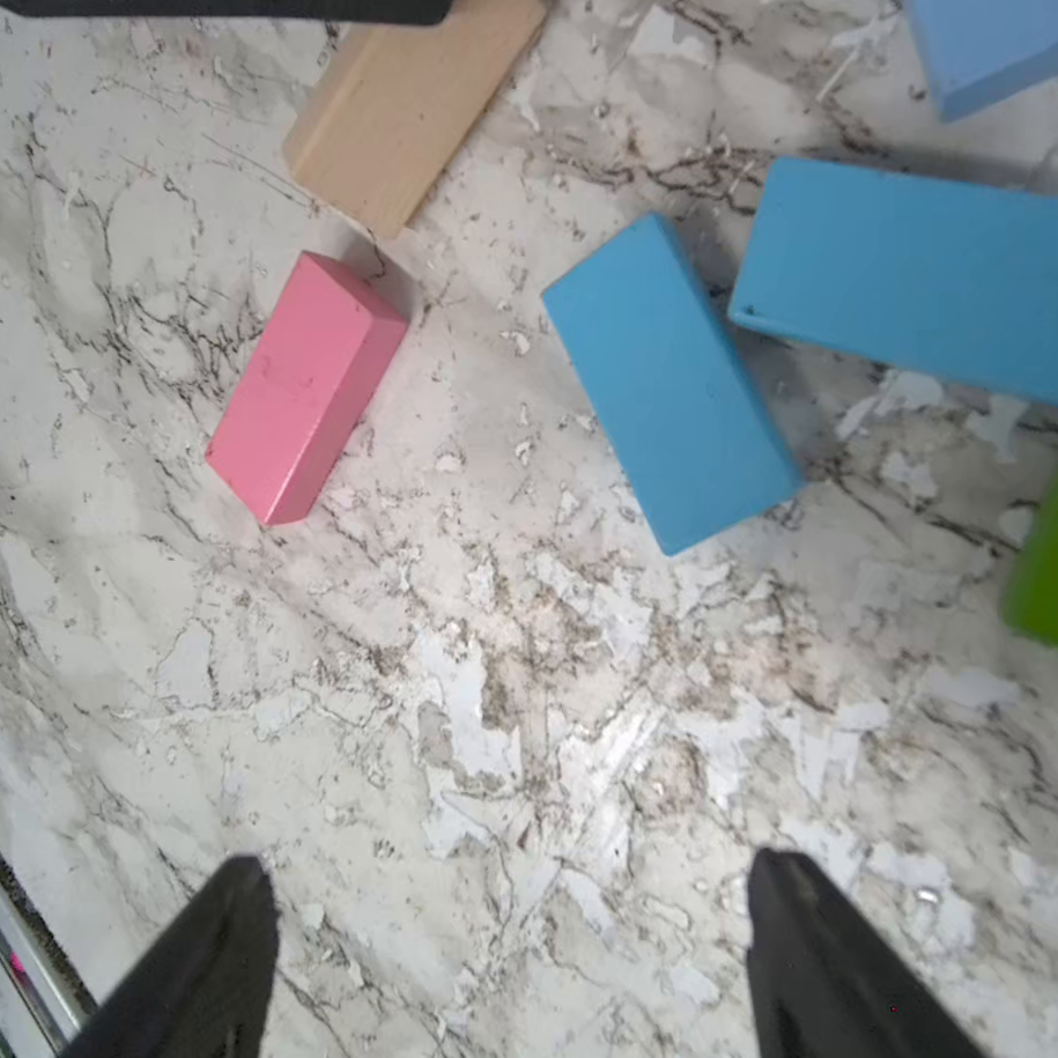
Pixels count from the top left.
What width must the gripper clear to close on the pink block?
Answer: 1.3 in
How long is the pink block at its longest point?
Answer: 2.7 in
